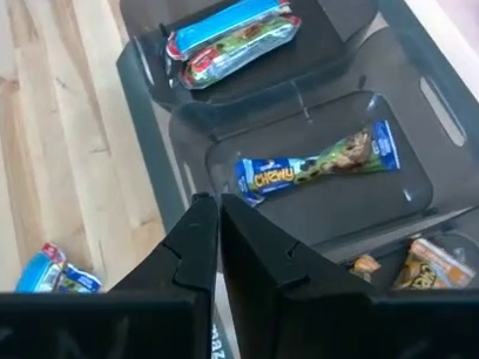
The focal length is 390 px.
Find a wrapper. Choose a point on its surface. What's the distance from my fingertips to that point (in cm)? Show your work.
Where the fingertips would meet: at (225, 214), depth ≈ 10.9 cm
Wrapper: at (363, 153), depth ≈ 30.9 cm
Forward = object depth - fingertip depth = 30.9 - 10.9 = 20.0 cm
Right of the fingertips ≈ 13.1 cm
Down from the fingertips ≈ -1.5 cm
Distance = √(forward² + right² + down²) = √(20.0² + 13.1² + (-1.5)²) = 24.0 cm
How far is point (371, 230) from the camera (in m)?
0.309
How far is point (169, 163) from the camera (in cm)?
37.6
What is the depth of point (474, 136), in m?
0.317
